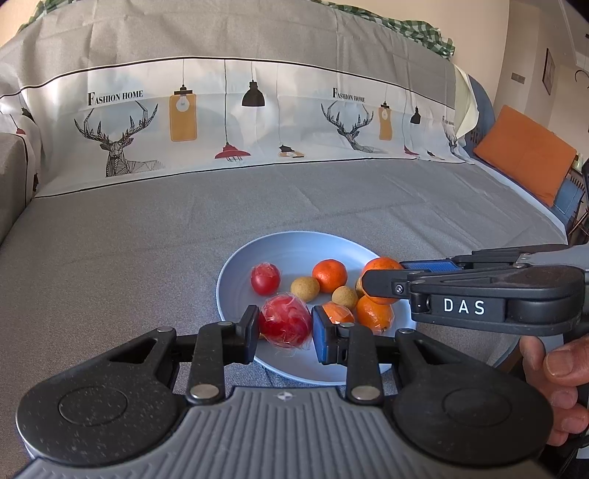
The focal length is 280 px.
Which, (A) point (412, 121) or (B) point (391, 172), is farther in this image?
(A) point (412, 121)

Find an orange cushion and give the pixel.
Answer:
(526, 155)

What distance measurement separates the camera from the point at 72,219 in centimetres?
32.6

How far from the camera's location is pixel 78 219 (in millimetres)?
330

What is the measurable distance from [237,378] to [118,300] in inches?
5.81

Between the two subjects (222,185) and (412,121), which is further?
(412,121)

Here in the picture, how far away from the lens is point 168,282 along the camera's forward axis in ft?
0.90

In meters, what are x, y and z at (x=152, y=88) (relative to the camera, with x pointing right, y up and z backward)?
(-0.290, 0.339, -0.467)

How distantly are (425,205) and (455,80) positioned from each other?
2.908 feet

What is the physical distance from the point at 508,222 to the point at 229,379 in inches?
29.04

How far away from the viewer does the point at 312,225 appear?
39.9 centimetres

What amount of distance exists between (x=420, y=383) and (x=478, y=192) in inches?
33.58

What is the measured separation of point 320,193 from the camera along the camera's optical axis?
0.48 meters

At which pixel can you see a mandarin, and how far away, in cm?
[330, 275], 27.8 cm

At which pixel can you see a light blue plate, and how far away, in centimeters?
(295,247), 33.1 centimeters

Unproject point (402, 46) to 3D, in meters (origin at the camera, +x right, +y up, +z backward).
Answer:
(0.402, 0.702, -0.714)

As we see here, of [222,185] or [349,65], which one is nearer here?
[222,185]

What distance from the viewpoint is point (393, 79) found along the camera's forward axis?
0.74 metres

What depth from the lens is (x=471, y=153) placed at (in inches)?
43.78

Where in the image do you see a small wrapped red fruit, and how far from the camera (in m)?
(265, 278), 0.268 m

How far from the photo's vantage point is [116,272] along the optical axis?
0.27 metres
